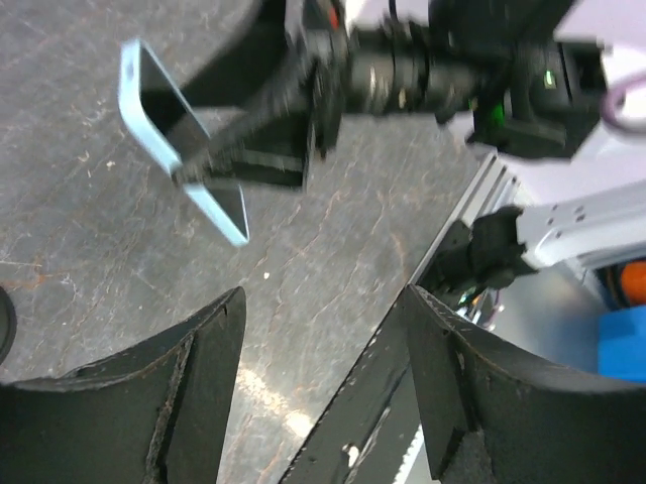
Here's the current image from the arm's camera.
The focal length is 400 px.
Depth to the point at <183, 88>, please. Use cm. Answer in JSON.
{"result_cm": 27.3}

Is the point at <407, 438> further back in the scene than the point at <452, 391>? Answer in JSON.
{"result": true}

depth of the point at <448, 253> relative to the point at <594, 243>, how much more
Use cm. Answer in JSON.
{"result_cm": 15.3}

Give me the depth of the point at <421, 72>. Use cm. Answer in JSON.
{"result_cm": 24.3}

please estimate depth for the point at <157, 136>
Use cm. Answer in JSON.
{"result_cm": 21.1}

Between the point at <594, 243> and the point at <407, 438>, how far is it? Use cm. Answer in JSON.
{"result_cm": 30.5}

Estimate the distance that separates the point at <183, 88> and the point at <157, 136>. Use cm. Answer in JSON.
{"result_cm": 8.0}

Find the distance between the point at <421, 72> and the point at <448, 253>. Use cm. Answer in JSON.
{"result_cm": 36.3}

